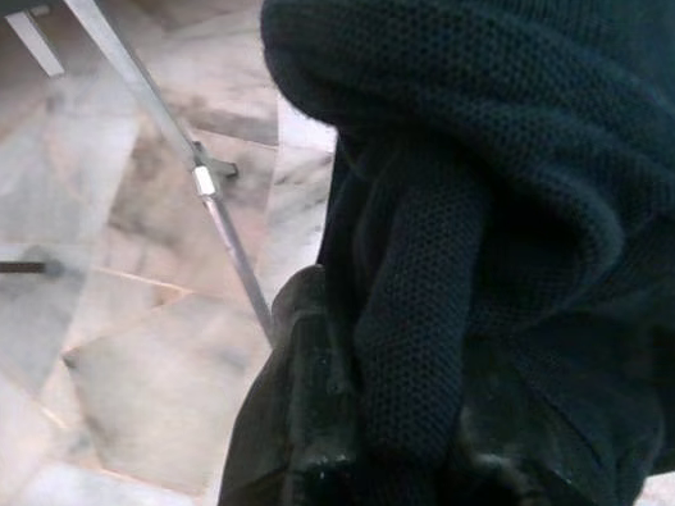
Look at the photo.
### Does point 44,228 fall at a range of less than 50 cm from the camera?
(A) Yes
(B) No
B

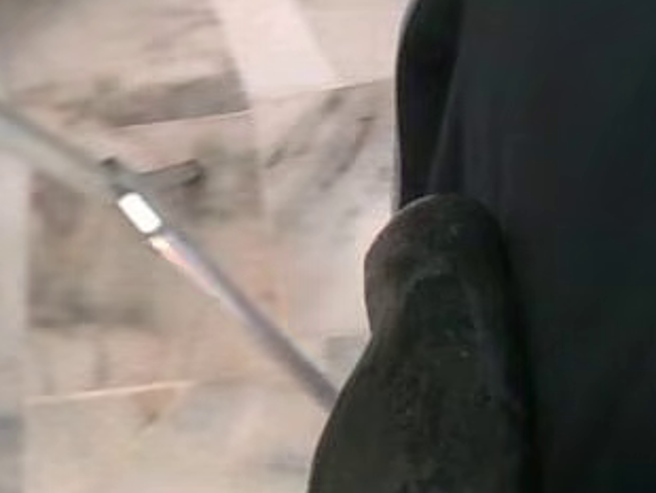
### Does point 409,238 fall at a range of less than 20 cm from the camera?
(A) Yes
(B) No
A

